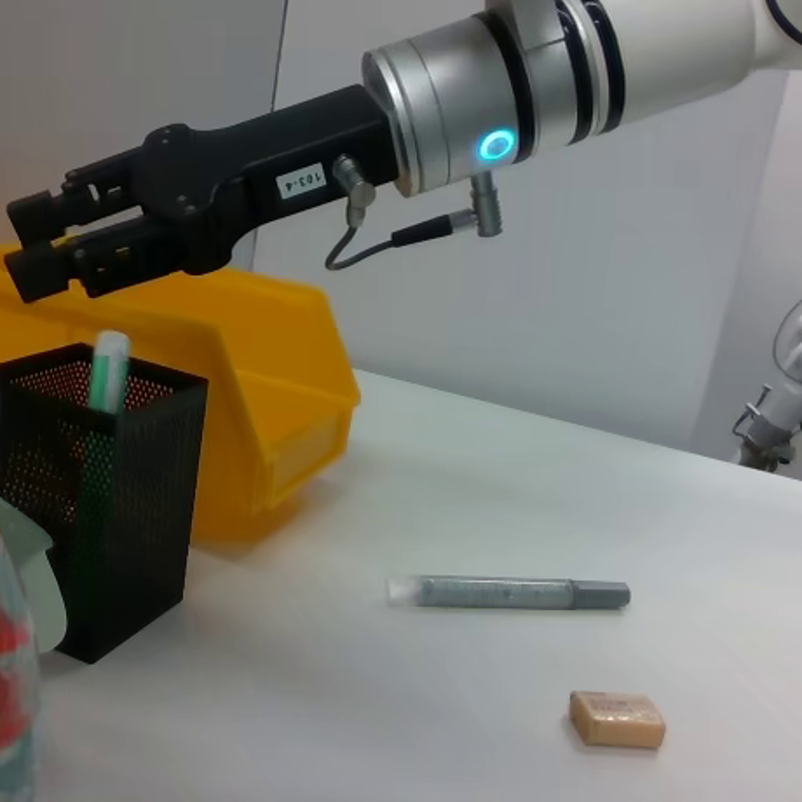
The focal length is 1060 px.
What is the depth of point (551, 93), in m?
0.385
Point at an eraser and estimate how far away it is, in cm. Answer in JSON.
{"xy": [607, 719], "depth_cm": 42.7}
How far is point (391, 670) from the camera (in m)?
0.464
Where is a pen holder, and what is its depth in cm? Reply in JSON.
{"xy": [108, 480], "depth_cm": 41.0}
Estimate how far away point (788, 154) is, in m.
2.349
